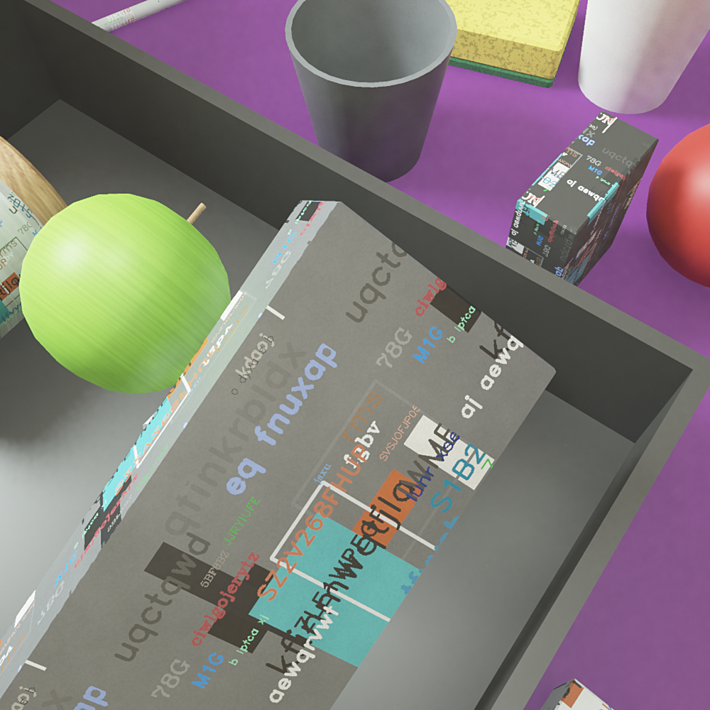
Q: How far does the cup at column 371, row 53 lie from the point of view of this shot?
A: Approx. 42.4 centimeters
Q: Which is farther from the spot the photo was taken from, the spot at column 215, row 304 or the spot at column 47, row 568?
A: The spot at column 47, row 568
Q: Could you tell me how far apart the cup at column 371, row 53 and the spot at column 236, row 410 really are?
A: Approx. 29.5 centimeters
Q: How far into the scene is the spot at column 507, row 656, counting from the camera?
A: Approx. 29.6 centimeters
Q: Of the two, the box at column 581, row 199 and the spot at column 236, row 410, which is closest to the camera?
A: The spot at column 236, row 410
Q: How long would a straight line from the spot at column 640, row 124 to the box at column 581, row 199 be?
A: Approx. 16.3 centimeters
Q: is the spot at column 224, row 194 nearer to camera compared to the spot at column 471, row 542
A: No
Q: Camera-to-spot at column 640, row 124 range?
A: Approx. 44.6 centimeters
